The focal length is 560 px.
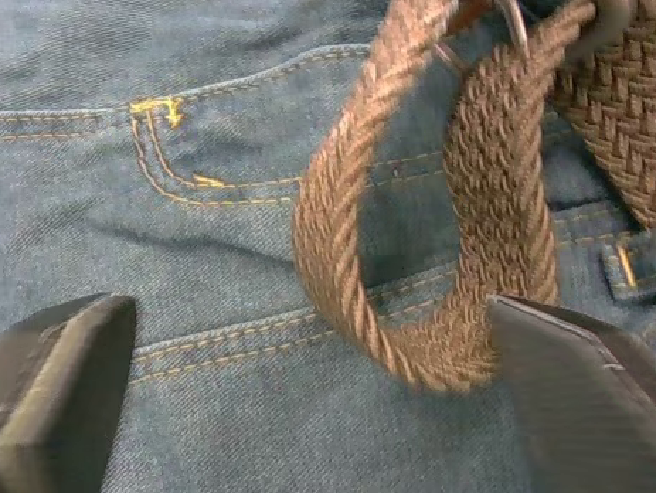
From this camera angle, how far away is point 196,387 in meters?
0.151

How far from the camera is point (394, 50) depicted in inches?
4.18

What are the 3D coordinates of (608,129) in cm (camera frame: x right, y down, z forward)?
(6.6, -2.7, 13.6)

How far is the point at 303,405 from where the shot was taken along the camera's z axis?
0.149 metres

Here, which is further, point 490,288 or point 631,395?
point 490,288

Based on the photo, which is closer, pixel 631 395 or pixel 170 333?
pixel 631 395

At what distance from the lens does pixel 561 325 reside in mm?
85

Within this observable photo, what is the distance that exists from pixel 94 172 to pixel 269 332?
7.0 centimetres

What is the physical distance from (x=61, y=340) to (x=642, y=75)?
128 millimetres

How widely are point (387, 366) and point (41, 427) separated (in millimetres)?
75

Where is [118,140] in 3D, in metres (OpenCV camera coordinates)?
(-0.062, -0.031, 0.162)

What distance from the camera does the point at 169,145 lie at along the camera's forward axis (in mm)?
160

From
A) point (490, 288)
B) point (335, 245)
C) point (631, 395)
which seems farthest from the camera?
point (490, 288)

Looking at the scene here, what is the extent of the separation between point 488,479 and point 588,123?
0.091 meters

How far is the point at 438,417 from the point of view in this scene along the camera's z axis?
146mm

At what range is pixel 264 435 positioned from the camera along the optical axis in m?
0.148

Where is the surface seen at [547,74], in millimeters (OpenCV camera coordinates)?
(45, -35, 119)

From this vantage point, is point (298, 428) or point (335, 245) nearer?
point (335, 245)

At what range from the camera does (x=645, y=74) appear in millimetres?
128

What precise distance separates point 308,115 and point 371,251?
0.043 metres

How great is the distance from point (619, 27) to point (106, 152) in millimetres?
132

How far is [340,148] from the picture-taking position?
0.102 m

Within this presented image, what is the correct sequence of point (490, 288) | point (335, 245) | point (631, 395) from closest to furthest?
point (631, 395)
point (335, 245)
point (490, 288)
